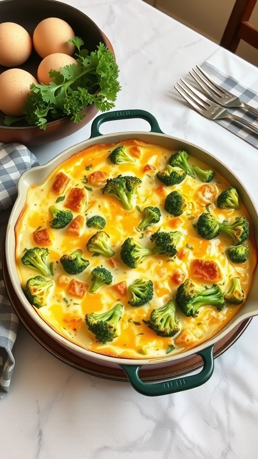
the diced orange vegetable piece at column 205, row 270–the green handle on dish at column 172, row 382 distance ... 12.7 centimetres
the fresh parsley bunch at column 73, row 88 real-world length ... 14.3 centimetres
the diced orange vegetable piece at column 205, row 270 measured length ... 3.4 centimetres
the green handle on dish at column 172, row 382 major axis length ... 7.8 centimetres
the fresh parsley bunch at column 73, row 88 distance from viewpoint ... 68.3 centimetres
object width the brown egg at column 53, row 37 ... 4.5 centimetres
